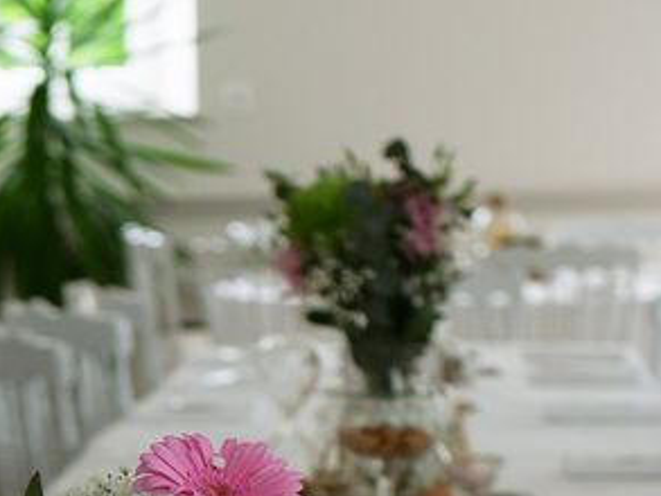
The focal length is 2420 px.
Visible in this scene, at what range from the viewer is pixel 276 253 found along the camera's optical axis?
4288 millimetres

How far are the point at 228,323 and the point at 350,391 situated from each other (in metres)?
3.08

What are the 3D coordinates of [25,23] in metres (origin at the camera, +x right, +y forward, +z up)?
(-1.06, 8.46, 0.78)

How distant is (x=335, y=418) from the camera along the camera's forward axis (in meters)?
3.77

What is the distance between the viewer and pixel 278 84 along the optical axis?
848cm

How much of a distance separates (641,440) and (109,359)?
54.2 inches

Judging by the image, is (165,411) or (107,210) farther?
(107,210)

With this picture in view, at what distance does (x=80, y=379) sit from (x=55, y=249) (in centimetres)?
265

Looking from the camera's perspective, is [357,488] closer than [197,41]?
Yes

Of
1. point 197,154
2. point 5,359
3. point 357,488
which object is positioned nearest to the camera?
point 357,488

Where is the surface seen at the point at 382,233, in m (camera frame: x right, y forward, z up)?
(0.08, 3.89, 0.02)

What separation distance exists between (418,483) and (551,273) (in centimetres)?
375

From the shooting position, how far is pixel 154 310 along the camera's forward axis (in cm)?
786

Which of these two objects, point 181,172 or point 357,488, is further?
point 181,172

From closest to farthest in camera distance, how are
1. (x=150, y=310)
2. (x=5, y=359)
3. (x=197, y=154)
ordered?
(x=5, y=359) < (x=150, y=310) < (x=197, y=154)

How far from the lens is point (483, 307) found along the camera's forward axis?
6.81 metres

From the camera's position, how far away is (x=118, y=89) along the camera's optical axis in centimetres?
858

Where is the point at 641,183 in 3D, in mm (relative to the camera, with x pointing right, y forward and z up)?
(1093, 8516, 226)

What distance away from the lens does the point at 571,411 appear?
4.85 m

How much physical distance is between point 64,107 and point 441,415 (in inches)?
195

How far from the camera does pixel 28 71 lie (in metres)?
8.66

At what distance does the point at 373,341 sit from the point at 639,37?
4.76 metres

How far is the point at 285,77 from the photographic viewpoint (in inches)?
334
